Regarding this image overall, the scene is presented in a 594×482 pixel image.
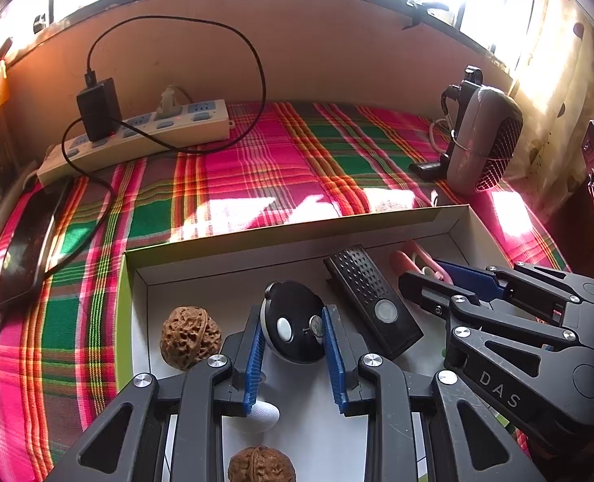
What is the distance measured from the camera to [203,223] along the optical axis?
167 mm

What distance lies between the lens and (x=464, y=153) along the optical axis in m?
0.205

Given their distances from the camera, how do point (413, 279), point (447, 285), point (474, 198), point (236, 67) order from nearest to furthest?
1. point (447, 285)
2. point (413, 279)
3. point (474, 198)
4. point (236, 67)

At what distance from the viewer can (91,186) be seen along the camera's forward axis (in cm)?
19.2

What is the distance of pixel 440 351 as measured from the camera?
0.126m

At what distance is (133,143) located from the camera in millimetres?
208

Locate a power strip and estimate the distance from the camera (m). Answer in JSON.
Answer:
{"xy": [149, 147], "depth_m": 0.220}

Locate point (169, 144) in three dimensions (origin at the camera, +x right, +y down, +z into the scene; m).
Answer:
(-0.134, -0.103, 0.226)

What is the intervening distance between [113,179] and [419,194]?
12.28 inches

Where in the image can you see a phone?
[25, 253]

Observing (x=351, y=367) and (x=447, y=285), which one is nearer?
(x=351, y=367)

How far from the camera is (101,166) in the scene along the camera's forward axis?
0.205 metres

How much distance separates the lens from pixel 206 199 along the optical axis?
185 millimetres

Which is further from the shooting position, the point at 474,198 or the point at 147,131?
the point at 474,198

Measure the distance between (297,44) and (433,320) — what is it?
377 millimetres

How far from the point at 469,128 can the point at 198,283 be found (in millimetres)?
275

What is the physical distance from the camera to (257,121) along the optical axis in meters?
0.289

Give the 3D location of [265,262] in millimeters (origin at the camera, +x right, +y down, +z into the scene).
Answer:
(-18, 13, 145)

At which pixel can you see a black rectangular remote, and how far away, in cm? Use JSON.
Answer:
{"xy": [370, 298], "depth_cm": 12.1}

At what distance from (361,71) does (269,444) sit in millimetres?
466

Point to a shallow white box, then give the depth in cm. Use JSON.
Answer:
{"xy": [293, 237], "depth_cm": 13.7}
